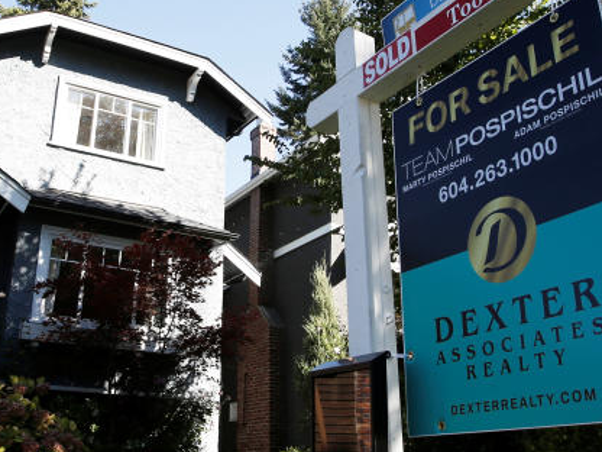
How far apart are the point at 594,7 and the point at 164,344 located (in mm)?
8735

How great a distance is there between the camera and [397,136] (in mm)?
3126

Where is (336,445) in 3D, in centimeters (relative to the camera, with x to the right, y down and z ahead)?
(13, 84, 264)

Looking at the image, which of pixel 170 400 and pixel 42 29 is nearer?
pixel 170 400

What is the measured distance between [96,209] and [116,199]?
1.13 meters

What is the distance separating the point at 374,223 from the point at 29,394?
800 cm

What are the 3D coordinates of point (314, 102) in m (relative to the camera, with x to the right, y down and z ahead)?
(0.06, -0.63, 3.53)

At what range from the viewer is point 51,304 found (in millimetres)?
10811

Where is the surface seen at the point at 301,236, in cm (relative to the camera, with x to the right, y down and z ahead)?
(-3, 28, 1779)

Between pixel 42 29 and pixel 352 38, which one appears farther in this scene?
pixel 42 29

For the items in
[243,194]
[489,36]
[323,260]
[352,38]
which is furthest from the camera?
[243,194]

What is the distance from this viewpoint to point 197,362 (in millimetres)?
10708

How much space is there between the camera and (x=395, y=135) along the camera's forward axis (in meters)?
3.12

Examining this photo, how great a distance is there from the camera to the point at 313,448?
282 centimetres

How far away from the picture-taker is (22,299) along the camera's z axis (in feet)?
34.6

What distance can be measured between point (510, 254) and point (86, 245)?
8.69 metres

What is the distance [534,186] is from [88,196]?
10687mm

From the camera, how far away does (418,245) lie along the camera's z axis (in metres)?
2.87

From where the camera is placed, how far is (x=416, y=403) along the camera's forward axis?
272 centimetres

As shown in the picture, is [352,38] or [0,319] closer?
[352,38]

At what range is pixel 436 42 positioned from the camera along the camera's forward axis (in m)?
2.98

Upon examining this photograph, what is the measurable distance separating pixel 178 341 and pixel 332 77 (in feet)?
15.8

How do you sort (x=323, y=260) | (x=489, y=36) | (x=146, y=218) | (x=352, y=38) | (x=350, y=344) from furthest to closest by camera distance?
(x=323, y=260) > (x=146, y=218) > (x=489, y=36) > (x=352, y=38) > (x=350, y=344)
